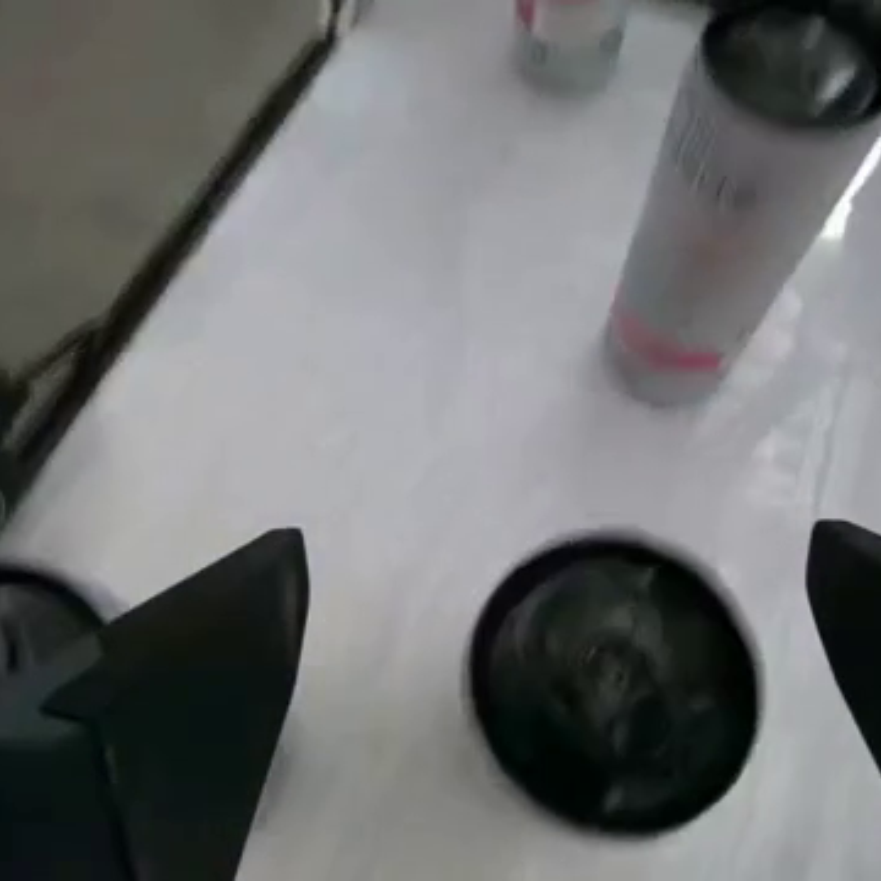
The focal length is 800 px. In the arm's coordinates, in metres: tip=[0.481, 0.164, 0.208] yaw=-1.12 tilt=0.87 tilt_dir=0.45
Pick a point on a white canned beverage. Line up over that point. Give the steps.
White canned beverage: pixel (789, 86)
Spot straight below the gripper: (534, 655)
Offset right in the image ~ 0.072 m
Offset up in the image ~ 0.149 m
Image right, in the arm's axes = (cos(yaw), sin(yaw)) = (cos(-1.12), sin(-1.12)) = (0.436, -0.900)
Image up, in the arm's axes = (-sin(yaw), cos(yaw)) = (0.900, 0.436)
Move = offset right * image right + offset up * image up = 0.072 * (0.436, -0.900) + 0.149 * (0.900, 0.436) = (0.165, 0.000) m
Target = tip + move = (0.481, 0.164) + (0.165, 0.000) = (0.646, 0.164) m
Distance to move = sqrt(0.165**2 + 0.000**2) = 0.165 m
Already lined up (within 0.02 m)? 0.165 >= 0.02, so no
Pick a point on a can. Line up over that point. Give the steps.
Can: pixel (583, 62)
Spot straight below the gripper: (534, 655)
Offset right in the image ~ 0.040 m
Offset up in the image ~ 0.319 m
Image right, in the arm's axes = (cos(yaw), sin(yaw)) = (cos(-1.12), sin(-1.12)) = (0.436, -0.900)
Image up, in the arm's axes = (-sin(yaw), cos(yaw)) = (0.900, 0.436)
Move = offset right * image right + offset up * image up = 0.040 * (0.436, -0.900) + 0.319 * (0.900, 0.436) = (0.305, 0.103) m
Target = tip + move = (0.481, 0.164) + (0.305, 0.103) = (0.786, 0.267) m
Distance to move = sqrt(0.305**2 + 0.103**2) = 0.322 m
Already lined up (within 0.02 m)? 0.322 >= 0.02, so no
